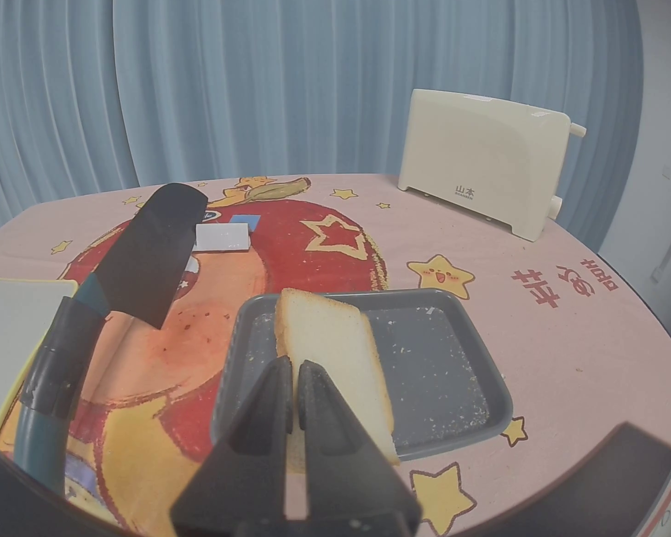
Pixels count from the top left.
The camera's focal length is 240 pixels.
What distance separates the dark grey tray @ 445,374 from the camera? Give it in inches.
approximately 5.4in
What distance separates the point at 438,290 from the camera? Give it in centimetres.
approximately 17.9cm
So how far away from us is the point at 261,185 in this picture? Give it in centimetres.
approximately 37.6cm
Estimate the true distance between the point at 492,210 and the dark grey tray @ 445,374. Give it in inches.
approximately 9.8in
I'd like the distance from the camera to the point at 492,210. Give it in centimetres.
approximately 28.8cm
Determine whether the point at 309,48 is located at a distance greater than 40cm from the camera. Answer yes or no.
yes
